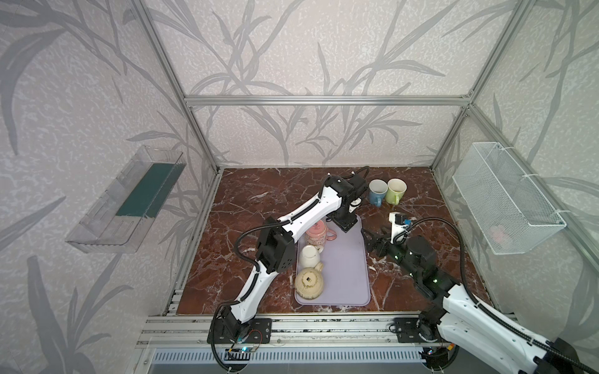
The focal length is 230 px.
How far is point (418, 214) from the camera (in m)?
1.054
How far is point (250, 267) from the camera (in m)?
0.895
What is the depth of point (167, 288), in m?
0.887
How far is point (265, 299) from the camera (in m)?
0.822
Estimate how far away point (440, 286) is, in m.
0.575
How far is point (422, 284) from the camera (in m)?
0.595
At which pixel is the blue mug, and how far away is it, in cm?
(378, 187), 102.7 cm
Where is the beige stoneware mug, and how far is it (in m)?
(309, 281), 0.770 m
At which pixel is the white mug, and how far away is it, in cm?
(309, 257), 81.8 cm
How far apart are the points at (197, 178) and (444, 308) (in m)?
1.102
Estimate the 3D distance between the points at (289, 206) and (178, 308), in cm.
56.2
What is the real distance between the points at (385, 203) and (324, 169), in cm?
36.5
